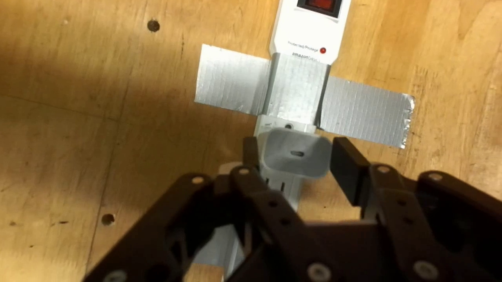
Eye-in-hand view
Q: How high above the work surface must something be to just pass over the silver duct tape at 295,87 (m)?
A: 0.030 meters
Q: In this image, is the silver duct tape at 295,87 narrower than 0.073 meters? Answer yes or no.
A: yes
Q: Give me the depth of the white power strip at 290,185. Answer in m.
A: 0.222 meters
